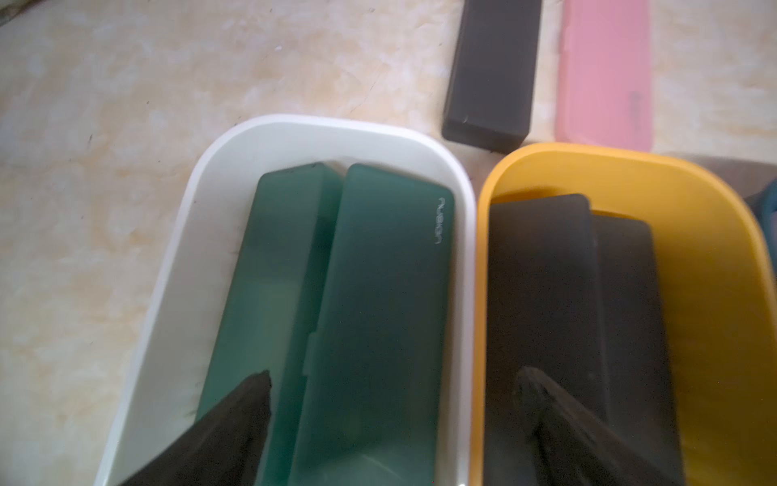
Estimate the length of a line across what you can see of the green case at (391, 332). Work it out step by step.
Real span ~ 6.7 cm
Edges: (318, 323), (443, 340)
Apparent span = sqrt((443 - 318)**2 + (340 - 323)**2) = 126 px
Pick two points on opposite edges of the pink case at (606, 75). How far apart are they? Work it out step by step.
Real span ~ 8.4 cm
Edges: (559, 75), (650, 75)
Apparent span = 650 - 559 = 91 px
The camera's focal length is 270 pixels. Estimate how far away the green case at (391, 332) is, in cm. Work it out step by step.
Distance from the camera = focal length * real span / apparent span = 270 * 6.7 / 126 = 14.4 cm
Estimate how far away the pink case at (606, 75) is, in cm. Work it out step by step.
Distance from the camera = focal length * real span / apparent span = 270 * 8.4 / 91 = 24.9 cm
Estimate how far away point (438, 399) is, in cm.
13.9
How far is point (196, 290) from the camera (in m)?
0.156
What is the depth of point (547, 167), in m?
0.180
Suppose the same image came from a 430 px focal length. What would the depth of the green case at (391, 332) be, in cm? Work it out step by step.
Distance from the camera = focal length * real span / apparent span = 430 * 6.7 / 126 = 22.9 cm
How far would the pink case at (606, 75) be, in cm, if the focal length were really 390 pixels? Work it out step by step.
Distance from the camera = focal length * real span / apparent span = 390 * 8.4 / 91 = 36.0 cm
